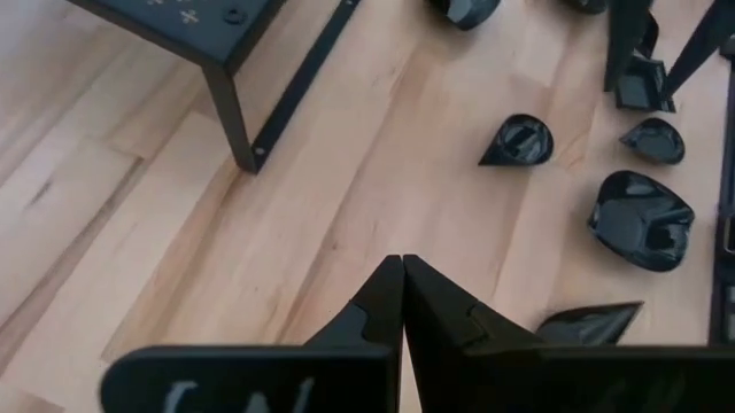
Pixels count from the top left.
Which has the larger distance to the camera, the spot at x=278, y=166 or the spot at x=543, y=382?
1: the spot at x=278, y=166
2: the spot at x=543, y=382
1
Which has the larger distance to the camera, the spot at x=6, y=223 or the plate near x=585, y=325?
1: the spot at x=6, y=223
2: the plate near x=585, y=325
2
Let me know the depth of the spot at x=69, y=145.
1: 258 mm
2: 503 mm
1
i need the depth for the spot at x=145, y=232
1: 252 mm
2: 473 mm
1
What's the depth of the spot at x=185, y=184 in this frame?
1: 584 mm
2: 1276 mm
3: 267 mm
3
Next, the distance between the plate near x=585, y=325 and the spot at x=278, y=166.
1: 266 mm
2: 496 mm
1
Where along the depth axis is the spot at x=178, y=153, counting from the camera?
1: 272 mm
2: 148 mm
1
